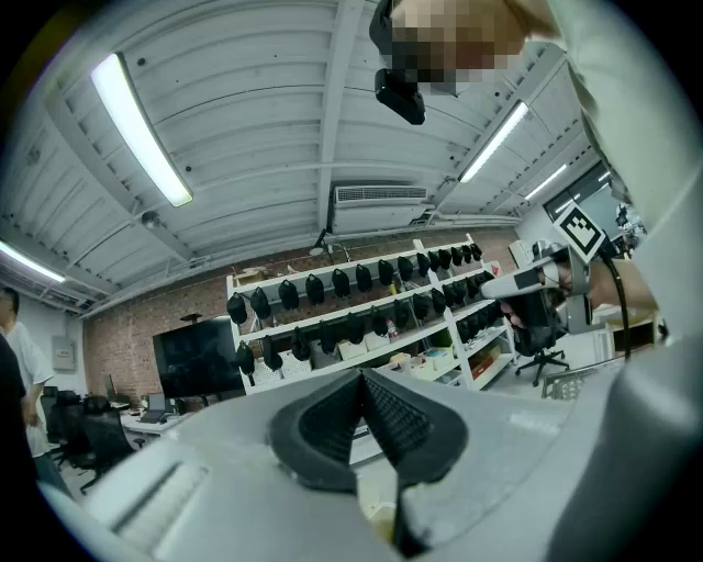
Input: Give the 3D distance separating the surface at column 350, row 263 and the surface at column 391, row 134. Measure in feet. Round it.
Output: That's roughly 5ft.
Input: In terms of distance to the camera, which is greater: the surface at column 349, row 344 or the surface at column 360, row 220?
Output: The farther one is the surface at column 360, row 220.
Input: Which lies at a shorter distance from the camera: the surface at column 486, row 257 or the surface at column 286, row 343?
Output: The surface at column 286, row 343 is in front.
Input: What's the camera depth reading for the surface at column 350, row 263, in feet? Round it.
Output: It's 5ft away.
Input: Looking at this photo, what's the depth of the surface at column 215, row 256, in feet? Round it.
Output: Roughly 6ft from the viewpoint.
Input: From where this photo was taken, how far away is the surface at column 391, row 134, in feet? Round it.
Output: Its depth is about 4ft.
